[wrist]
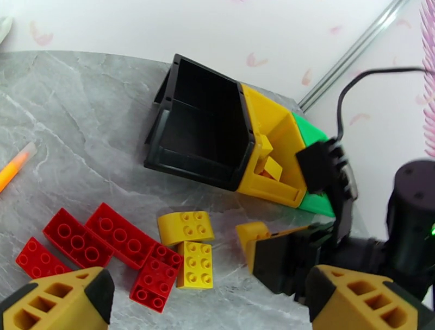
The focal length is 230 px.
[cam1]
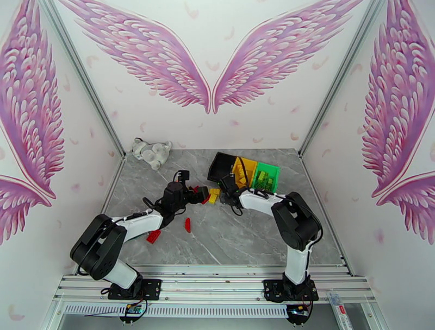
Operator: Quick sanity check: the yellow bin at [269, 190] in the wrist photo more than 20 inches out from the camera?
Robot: No.
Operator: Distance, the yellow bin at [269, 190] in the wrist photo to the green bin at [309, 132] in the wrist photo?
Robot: 8.4 inches.
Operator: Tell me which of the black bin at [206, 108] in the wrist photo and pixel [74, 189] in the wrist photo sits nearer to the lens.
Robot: Pixel [74, 189] in the wrist photo.
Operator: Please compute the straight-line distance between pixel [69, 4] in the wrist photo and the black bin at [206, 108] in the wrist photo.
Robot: 12.6 inches.
